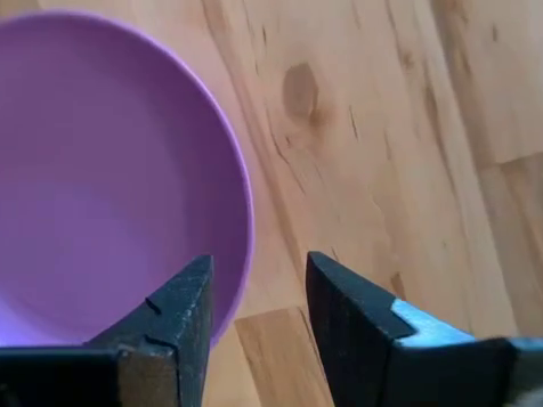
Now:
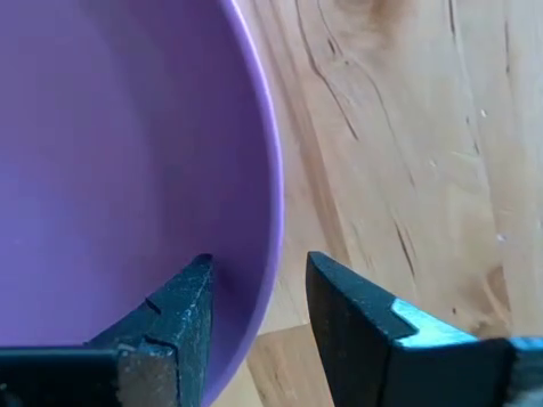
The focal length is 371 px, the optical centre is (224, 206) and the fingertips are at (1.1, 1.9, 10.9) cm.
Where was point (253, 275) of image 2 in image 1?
[236, 269]
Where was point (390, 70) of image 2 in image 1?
[323, 157]
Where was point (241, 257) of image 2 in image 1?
[227, 256]
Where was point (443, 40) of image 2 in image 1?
[351, 142]
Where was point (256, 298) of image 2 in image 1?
[238, 286]
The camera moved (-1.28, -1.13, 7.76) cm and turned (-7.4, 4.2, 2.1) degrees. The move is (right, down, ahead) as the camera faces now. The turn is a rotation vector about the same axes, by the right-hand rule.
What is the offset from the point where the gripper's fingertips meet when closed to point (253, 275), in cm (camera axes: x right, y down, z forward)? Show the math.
In image 1: (236, 269)
Lens distortion: small
Without the rotation = (236, 269) rotated by (7.4, -4.2, -2.1) degrees = (210, 221)
Shift in y = 221 - 275 = -54 px
Pixels from centre = 221 - 206 = 15 px
Depth = (focal length * move down - pixels from centre * move ahead) / shift = (371 * (-1.13) - 15 * 7.76) / (-54) = (-419.23 - 116.4) / (-54) = -535.63 / (-54) = 9.9 cm
Right of the camera = (x - centre x) * depth / focal length = (253 - 224) * 9.9 / 371 = 0.8 cm
Down from the camera = (y - centre y) * depth / focal length = (275 - 206) * 9.9 / 371 = 1.8 cm
From the fingertips = (right, down, depth) - fingertips = (0.8, 1.8, 9.9) - (1.1, 1.9, 10.9) = (-0.3, -0.1, -1.0) cm
Between the fingers? yes
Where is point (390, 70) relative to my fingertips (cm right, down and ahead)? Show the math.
In image 1: (323, 157)
Lens distortion: small
Without the rotation = (323, 157) rotated by (7.4, -4.2, -2.1) degrees = (294, 105)
Shift in x = 294 - 390 = -96 px
Pixels from centre = 294 - 224 = 70 px
Depth = (focal length * move right - pixels from centre * move ahead) / shift = (371 * (-1.28) - 70 * 7.76) / (-96) = (-474.88 - 543.2) / (-96) = -1018.08 / (-96) = 10.6 cm
Right of the camera = (x - centre x) * depth / focal length = (390 - 224) * 10.6 / 371 = 4.7 cm
Down from the camera = (y - centre y) * depth / focal length = (70 - 206) * 10.6 / 371 = -3.9 cm
From the fingertips = (right, down, depth) - fingertips = (4.7, -3.9, 10.6) - (1.1, 1.9, 10.9) = (3.6, -5.8, -0.3) cm
Between the fingers? no
